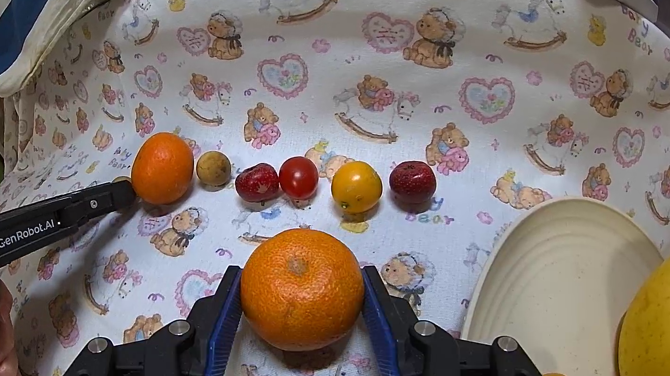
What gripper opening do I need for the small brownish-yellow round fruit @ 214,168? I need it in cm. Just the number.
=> 2.4
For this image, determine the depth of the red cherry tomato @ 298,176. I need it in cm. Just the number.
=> 16.6
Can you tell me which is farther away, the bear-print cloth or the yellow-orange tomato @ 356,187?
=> bear-print cloth
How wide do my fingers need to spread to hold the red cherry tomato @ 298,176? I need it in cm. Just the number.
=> 2.4
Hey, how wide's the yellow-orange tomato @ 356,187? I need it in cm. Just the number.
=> 2.7
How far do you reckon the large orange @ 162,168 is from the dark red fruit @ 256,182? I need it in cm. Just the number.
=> 6.1
